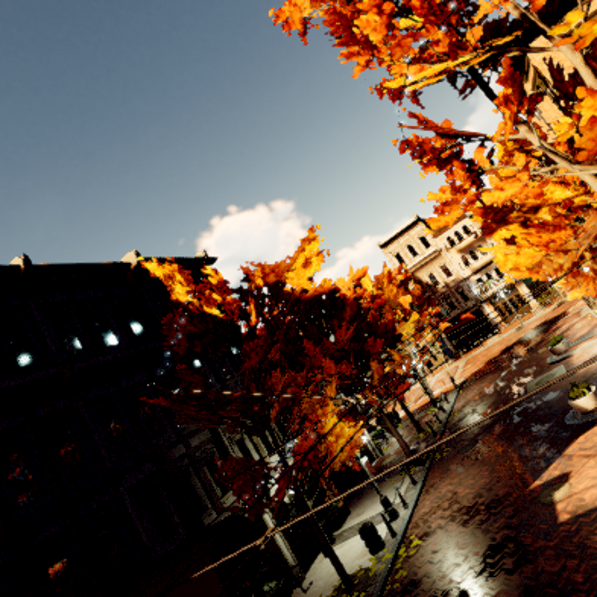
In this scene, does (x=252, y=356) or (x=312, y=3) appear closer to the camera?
(x=312, y=3)

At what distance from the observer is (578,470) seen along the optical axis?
45.7 ft

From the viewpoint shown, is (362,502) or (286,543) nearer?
(286,543)

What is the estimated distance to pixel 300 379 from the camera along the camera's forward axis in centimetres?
1745

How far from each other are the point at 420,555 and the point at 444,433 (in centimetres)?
1186

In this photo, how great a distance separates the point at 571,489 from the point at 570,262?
6.34m

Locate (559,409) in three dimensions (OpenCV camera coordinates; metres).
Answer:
(10.10, 4.20, 19.08)

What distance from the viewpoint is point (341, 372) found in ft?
74.5

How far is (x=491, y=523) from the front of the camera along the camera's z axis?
14303 millimetres

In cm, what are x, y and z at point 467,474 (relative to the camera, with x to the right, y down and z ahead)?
(637, 655, 1891)

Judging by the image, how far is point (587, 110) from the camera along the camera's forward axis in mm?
3306

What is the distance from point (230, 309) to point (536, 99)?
10.3 meters

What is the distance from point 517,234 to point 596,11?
1398cm

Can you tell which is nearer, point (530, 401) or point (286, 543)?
point (286, 543)

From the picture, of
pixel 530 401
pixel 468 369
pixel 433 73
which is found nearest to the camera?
pixel 433 73

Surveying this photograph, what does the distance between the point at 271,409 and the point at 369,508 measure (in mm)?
8967

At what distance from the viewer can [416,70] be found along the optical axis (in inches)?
493

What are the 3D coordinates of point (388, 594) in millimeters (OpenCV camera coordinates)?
(2509, 8163, 14332)

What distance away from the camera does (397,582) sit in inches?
576

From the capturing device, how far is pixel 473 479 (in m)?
18.1

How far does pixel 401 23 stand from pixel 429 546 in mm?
17153

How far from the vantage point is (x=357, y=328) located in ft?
81.7

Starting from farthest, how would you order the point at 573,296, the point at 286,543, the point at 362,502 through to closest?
the point at 362,502 → the point at 573,296 → the point at 286,543
